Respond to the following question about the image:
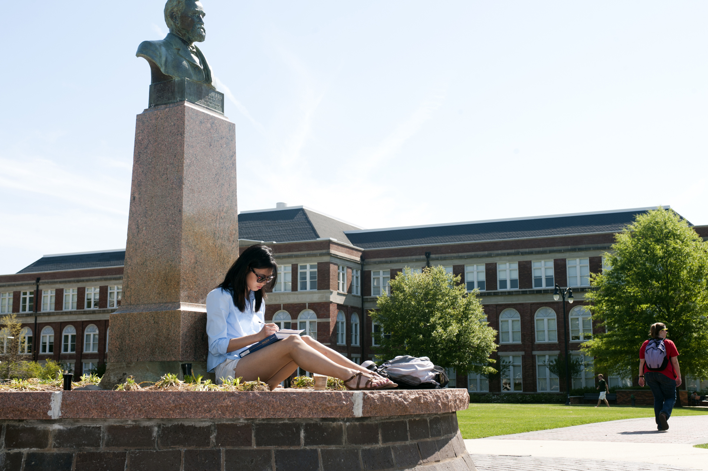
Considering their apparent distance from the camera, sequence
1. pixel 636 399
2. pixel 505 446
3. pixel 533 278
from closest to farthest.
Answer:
pixel 505 446
pixel 636 399
pixel 533 278

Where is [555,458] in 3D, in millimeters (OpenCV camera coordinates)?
(2382, 2646, 8424)

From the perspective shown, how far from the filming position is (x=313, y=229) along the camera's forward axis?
52.1 meters

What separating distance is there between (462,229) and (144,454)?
49657mm

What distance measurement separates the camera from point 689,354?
1338 inches

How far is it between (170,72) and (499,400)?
133 feet

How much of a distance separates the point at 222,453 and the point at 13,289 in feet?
214

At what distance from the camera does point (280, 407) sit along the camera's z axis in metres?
4.88

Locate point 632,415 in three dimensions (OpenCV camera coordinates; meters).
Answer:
(7.45, 4.81, 19.06)

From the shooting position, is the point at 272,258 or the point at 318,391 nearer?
the point at 318,391

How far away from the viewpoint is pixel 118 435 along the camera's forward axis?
15.8 feet

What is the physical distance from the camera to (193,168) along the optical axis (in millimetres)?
7085

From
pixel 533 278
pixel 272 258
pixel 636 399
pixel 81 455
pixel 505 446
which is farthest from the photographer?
pixel 533 278

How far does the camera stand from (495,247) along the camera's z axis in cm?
5012

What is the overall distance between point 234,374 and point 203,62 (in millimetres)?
3602

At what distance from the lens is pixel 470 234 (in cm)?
5271

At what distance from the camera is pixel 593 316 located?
124 ft

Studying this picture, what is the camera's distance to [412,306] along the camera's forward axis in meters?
40.2

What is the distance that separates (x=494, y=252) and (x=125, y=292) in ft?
146

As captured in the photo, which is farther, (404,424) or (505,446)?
(505,446)

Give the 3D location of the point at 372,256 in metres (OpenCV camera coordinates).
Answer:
(1.37, 1.57, 53.29)

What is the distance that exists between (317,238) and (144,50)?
4381 cm
